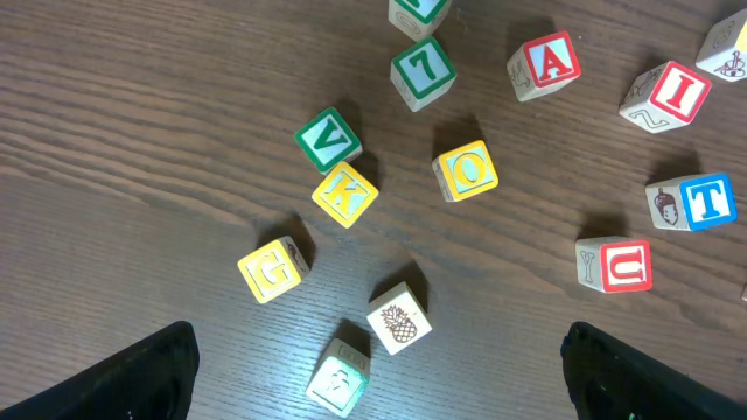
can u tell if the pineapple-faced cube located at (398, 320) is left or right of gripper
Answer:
Right
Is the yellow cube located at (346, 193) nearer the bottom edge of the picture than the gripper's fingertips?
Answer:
No
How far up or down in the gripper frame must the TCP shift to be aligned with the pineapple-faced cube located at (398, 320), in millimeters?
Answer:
Down: 88 millimeters
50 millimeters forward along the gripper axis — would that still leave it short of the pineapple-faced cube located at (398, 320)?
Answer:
Yes
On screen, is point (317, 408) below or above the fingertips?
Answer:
Below
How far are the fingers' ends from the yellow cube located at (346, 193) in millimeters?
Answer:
141 millimeters
